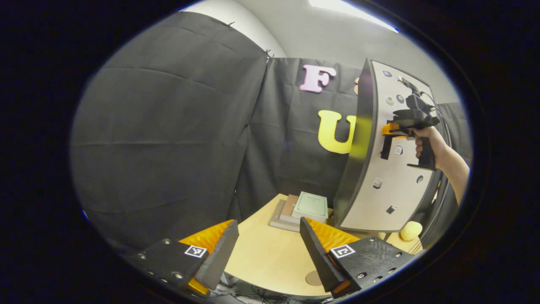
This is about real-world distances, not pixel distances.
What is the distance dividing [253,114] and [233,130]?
22.6cm

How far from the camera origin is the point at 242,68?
0.814 meters

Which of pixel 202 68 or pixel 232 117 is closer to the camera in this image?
pixel 202 68

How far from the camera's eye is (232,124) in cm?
89.0

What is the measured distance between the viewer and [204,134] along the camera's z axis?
2.407 feet

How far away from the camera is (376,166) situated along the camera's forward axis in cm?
35.0

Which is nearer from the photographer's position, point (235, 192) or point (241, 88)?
point (241, 88)

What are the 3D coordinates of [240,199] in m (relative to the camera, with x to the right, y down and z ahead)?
(-0.243, 0.435, 1.056)

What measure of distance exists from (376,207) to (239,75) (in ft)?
3.878

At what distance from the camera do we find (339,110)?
0.814 m

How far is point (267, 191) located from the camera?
97.4 centimetres

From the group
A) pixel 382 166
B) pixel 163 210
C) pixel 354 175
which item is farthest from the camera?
pixel 163 210

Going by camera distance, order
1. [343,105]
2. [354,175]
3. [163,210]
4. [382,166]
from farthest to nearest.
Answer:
1. [343,105]
2. [163,210]
3. [354,175]
4. [382,166]

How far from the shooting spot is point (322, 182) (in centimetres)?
82.9

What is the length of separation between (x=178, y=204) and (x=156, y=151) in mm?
390

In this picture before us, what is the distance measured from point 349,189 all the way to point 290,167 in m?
0.482

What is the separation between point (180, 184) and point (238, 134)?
0.564m

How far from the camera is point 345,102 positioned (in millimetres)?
801

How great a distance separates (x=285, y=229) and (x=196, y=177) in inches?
24.26

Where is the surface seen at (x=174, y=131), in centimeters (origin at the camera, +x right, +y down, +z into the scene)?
(-50.4, -14.0, 58.0)

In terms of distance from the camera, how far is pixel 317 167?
84.2 cm

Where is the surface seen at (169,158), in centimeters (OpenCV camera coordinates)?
(-53.9, 2.6, 58.1)

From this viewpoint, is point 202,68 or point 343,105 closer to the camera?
point 202,68
